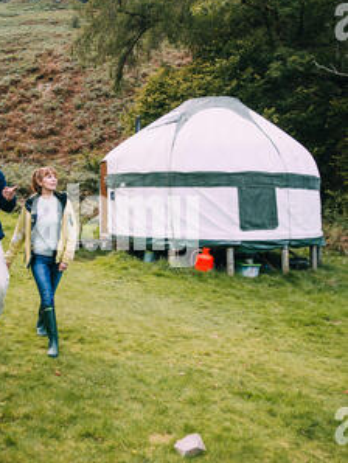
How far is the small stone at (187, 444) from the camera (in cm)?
320.5
